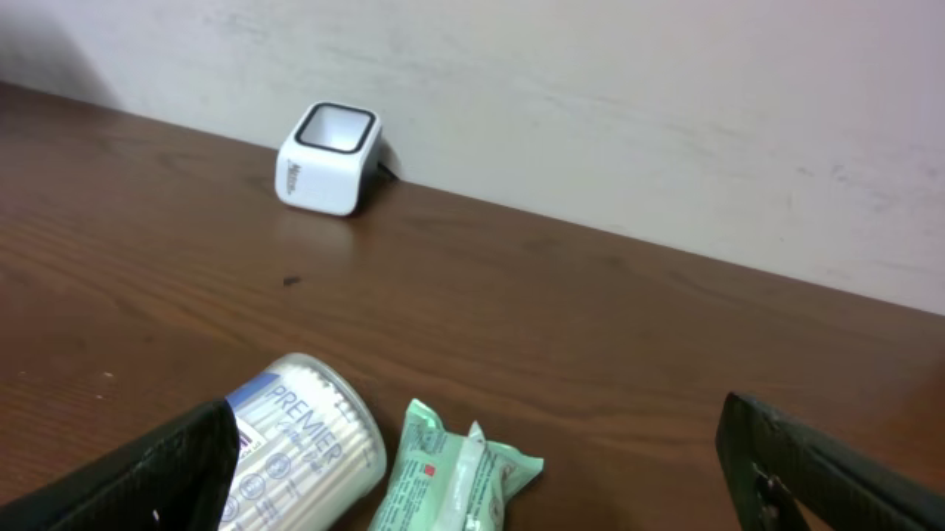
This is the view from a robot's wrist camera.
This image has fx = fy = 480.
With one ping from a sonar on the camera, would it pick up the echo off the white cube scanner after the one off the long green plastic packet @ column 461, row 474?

yes

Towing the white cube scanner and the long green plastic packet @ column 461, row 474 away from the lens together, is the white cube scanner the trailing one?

no

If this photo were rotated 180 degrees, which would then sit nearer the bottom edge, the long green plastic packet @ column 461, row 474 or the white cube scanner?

the white cube scanner

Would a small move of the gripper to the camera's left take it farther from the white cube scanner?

no

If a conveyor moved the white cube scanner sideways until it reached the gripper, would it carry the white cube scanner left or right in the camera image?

right

